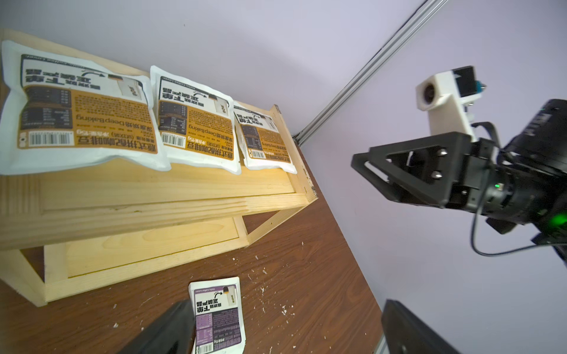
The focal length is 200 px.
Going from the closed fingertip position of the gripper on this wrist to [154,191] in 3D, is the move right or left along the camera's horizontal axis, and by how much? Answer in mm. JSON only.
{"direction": "left", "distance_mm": 117}

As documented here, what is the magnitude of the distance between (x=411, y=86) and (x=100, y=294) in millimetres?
819

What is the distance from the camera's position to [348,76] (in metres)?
0.65

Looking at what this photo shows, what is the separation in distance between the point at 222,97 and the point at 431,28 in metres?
0.63

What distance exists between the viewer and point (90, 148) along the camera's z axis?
143 mm

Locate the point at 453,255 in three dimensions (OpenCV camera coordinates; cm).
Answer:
(47.5, 17.3, 55.6)

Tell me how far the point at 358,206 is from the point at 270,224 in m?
0.45

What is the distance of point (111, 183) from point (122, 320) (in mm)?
231

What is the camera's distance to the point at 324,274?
22.44 inches

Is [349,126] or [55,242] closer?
[55,242]

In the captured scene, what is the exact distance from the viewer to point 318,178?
2.629ft

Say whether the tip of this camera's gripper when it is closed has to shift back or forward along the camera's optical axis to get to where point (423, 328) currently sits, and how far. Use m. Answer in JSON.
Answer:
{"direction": "back", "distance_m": 0.023}

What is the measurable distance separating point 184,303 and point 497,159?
0.30 m

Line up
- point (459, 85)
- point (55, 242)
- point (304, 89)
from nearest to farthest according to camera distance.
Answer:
point (55, 242) → point (459, 85) → point (304, 89)

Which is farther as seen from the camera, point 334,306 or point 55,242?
point 334,306

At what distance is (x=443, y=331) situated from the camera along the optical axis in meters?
0.58

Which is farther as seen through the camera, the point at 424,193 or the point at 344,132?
the point at 344,132

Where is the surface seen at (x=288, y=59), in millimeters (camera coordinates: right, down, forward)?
(13, -299, 491)

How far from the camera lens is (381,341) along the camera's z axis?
589 millimetres

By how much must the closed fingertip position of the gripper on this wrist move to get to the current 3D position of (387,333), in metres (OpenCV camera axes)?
(0.045, 0.009, -0.008)

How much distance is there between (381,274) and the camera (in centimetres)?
68.1

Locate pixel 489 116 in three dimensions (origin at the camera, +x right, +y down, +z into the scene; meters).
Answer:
(0.508, -0.168, 0.490)

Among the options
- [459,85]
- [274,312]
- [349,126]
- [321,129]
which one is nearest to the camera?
[459,85]

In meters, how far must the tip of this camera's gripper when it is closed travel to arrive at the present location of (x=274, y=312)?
0.39

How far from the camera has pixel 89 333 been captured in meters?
0.26

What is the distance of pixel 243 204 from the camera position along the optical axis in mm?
232

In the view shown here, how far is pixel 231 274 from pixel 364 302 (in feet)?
1.50
